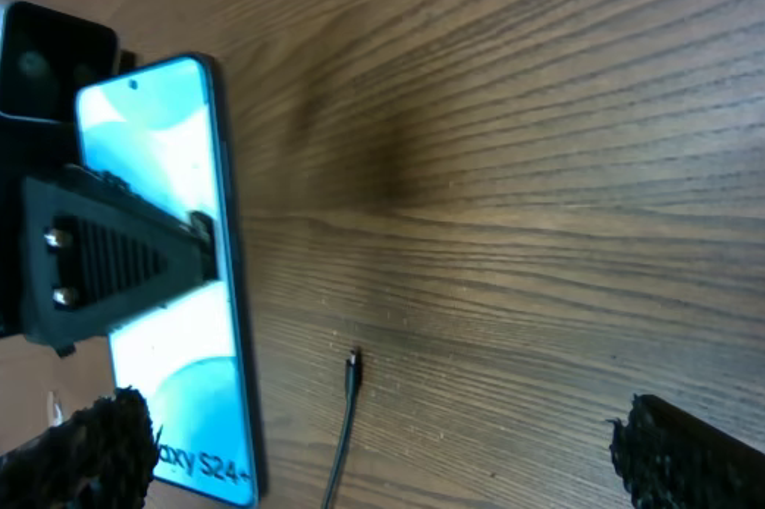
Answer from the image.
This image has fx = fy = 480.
**what correction lines the end effector up with the phone near (149, 113)? horizontal and vertical**
Left by 86 millimeters; up by 44 millimeters

**Measured only along the gripper's pointing direction, how far away from the fingertips is the phone near (149, 113)?**
Approx. 93 millimeters

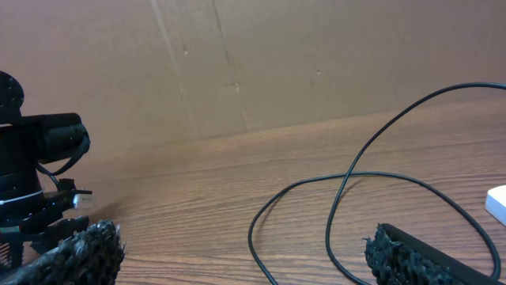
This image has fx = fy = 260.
**Measured only along the gripper's pointing direction, how far away from the fingertips is the white adapter near (496, 194)?**
Approx. 157 millimeters

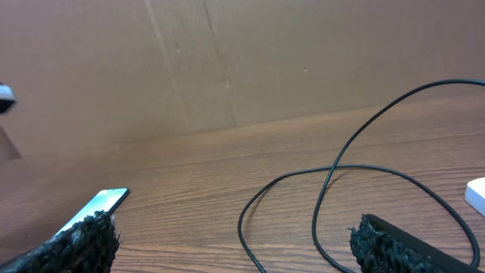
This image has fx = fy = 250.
**Measured only along the gripper's pointing direction, how far away from the fingertips is the white adapter near (475, 186)?**
Approx. 157 millimeters

